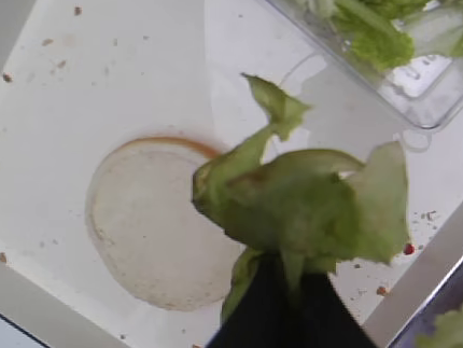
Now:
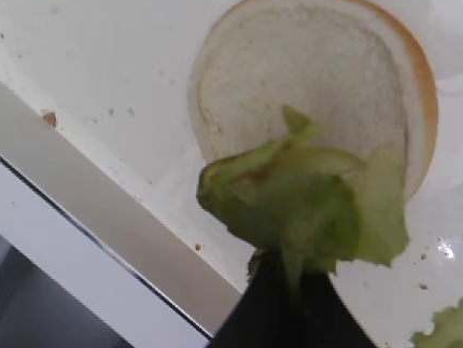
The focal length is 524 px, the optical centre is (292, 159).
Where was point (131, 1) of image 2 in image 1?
[42, 166]
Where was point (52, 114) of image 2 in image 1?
[2, 254]
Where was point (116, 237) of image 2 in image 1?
[54, 338]
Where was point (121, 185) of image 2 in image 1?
[57, 298]
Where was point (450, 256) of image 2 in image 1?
hidden
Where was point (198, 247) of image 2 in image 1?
[123, 336]
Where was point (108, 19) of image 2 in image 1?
[29, 181]
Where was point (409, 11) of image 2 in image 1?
[222, 139]
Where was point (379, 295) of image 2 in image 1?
out of view
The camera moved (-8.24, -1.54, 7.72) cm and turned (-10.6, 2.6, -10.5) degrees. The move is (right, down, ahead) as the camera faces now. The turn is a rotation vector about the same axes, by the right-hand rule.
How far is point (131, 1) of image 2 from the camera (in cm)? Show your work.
In image 1: (42, 166)
Lens distortion: small
With the camera's turn undone = (42, 166) rotated by (10.6, -2.6, 10.5) degrees = (18, 17)
Parallax in x = 18 - 131 = -113 px
Pixels from centre = 18 - 292 = -274 px
Depth = (focal length * move right - pixels from centre * move ahead) / parallax = (524 * (-8.24) - (-274) * 7.72) / (-113) = (-4317.76 - (-2115.28)) / (-113) = -2202.48 / (-113) = 19.5 cm
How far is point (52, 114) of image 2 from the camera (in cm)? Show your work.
In image 1: (2, 254)
Lens distortion: small
With the camera's turn undone = (2, 254) rotated by (10.6, -2.6, 10.5) degrees = (-32, 100)
Parallax in x = -32 - 52 = -84 px
Pixels from centre = -32 - 292 = -324 px
Depth = (focal length * move right - pixels from centre * move ahead) / parallax = (524 * (-8.24) - (-324) * 7.72) / (-84) = (-4317.76 - (-2501.28)) / (-84) = -1816.48 / (-84) = 21.6 cm
